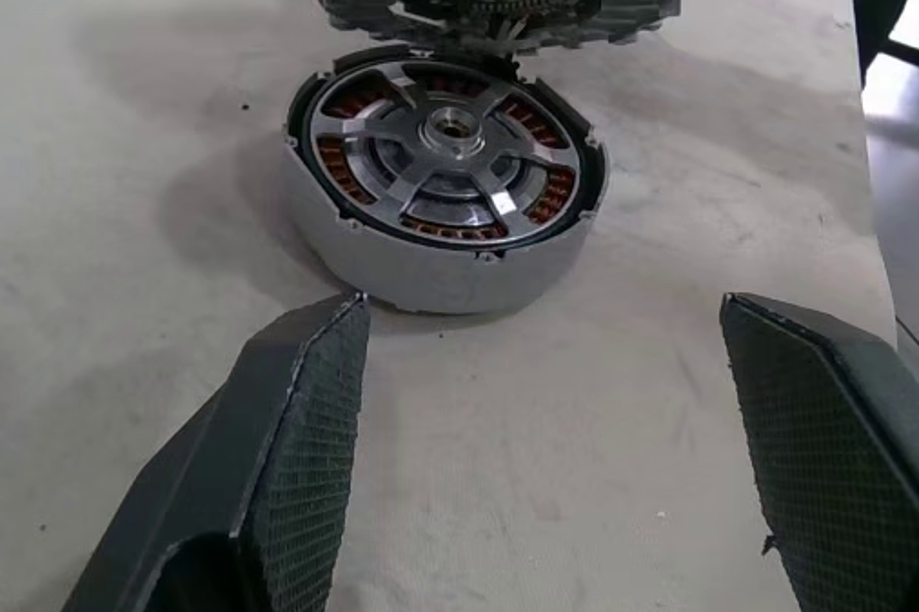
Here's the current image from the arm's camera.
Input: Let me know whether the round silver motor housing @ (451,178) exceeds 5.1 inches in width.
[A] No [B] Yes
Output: [A] No
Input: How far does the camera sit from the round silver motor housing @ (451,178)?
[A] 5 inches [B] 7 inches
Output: [B] 7 inches
